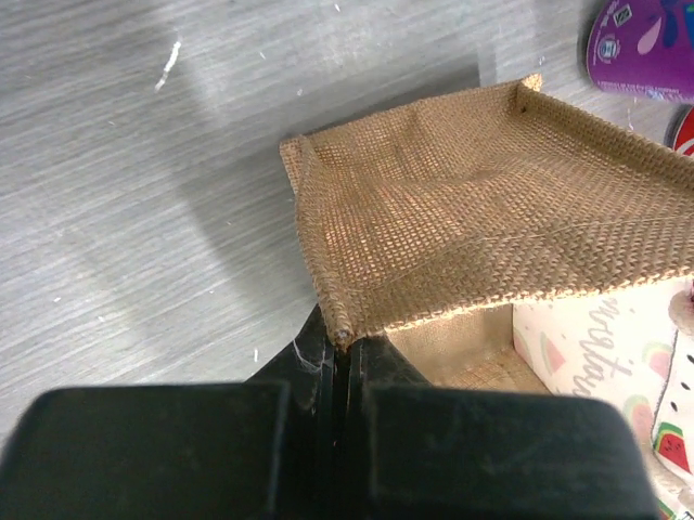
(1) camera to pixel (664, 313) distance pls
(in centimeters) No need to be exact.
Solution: 18 centimeters
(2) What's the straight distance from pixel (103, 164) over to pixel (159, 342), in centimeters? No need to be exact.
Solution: 11 centimeters
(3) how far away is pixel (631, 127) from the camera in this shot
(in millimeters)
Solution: 319 millimeters
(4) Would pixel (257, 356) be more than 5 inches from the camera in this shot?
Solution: yes
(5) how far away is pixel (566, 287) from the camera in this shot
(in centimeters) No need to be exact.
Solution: 11 centimeters
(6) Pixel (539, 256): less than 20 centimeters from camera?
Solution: yes
